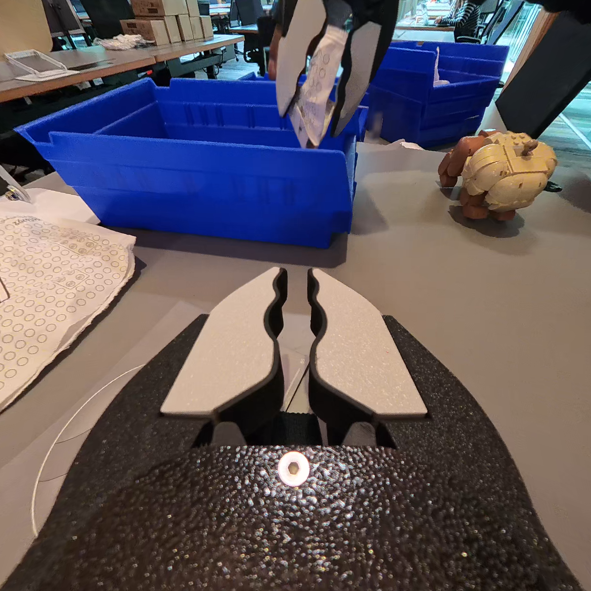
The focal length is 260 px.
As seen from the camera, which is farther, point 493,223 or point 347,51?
point 493,223

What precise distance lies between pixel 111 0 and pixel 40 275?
121.32 inches

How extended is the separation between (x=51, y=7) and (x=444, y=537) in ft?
10.330

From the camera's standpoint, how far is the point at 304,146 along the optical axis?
27.1 cm

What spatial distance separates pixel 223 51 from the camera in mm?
2222

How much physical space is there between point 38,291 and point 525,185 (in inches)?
17.33

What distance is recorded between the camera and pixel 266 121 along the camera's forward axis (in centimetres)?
36.0

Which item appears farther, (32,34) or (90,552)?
(32,34)

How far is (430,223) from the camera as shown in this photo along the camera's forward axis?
11.83 inches

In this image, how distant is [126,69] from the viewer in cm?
145.5

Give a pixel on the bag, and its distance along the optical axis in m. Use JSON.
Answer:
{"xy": [314, 97], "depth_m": 0.235}

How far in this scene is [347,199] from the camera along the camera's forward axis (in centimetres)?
21.6

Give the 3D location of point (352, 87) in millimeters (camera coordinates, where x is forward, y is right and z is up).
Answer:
(247, 56, 204)

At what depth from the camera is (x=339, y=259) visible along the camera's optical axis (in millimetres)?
262

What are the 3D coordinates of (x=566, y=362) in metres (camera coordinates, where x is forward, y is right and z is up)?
(0.187, 0.199, -0.049)

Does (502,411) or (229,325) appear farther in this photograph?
(502,411)

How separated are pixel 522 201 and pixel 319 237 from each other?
0.686 feet

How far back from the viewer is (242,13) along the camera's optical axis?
3365 mm
